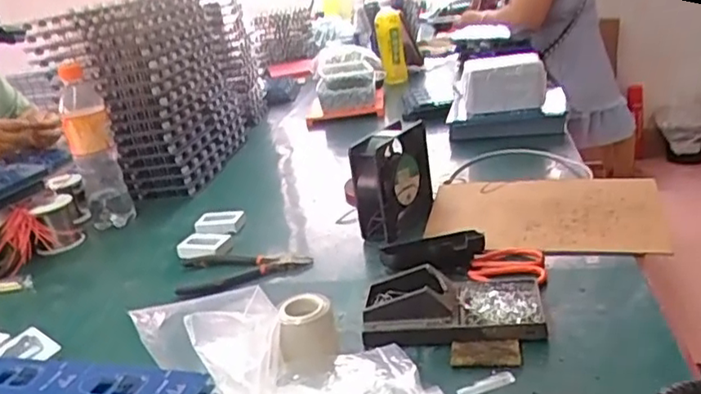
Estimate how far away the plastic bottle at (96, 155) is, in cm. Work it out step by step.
Edge pixels: (69, 60), (117, 228)
True size ≈ 25.6 cm
Size in pixels = √((117 − 69)² + (228 − 60)²) = 175 px
Focal length ≈ 630 px
Depth = focal length × true size / size in pixels = 630 × 25.6 / 175 = 92.2 cm
